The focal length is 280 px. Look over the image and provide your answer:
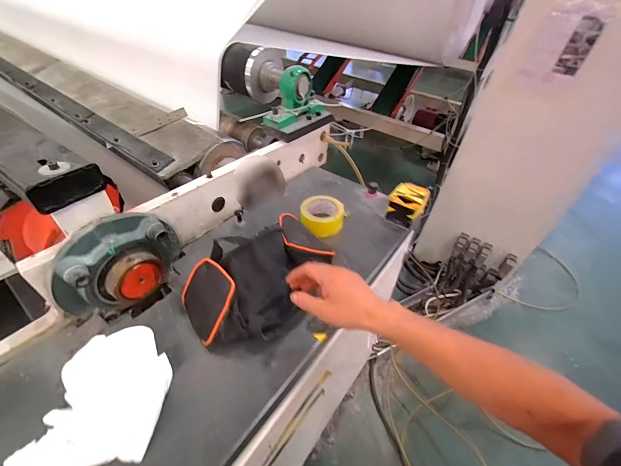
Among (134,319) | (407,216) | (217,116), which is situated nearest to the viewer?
(134,319)

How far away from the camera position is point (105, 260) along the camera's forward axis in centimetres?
50.3

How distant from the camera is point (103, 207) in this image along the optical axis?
495 mm

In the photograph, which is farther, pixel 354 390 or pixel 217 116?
pixel 354 390

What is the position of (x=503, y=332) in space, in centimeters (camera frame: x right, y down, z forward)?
(118.1, 60.7, 173.6)

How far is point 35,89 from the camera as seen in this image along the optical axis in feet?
3.52

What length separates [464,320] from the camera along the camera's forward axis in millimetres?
1671

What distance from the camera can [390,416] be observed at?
4.112 feet

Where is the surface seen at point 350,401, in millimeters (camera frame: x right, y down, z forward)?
(183, 764, 1286)

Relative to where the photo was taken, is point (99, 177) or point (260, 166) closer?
point (99, 177)

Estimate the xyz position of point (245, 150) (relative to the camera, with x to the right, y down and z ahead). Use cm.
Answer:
(-20.8, -26.2, 90.3)

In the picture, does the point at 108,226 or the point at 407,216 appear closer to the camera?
the point at 108,226

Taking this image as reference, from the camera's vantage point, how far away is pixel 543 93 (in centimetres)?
100.3

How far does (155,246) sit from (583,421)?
67.8cm

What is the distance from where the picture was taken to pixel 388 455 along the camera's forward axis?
1.17 m

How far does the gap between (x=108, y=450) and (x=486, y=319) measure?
186.0 cm

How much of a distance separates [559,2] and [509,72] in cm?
22.7

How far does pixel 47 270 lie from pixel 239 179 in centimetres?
40.6

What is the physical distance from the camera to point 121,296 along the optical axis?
526mm

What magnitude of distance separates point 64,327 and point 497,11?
2735 mm

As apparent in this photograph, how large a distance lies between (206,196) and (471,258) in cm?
151.2

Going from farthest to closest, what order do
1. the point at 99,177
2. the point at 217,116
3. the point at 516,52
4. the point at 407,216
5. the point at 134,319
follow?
the point at 516,52, the point at 217,116, the point at 407,216, the point at 134,319, the point at 99,177

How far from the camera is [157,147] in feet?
2.67
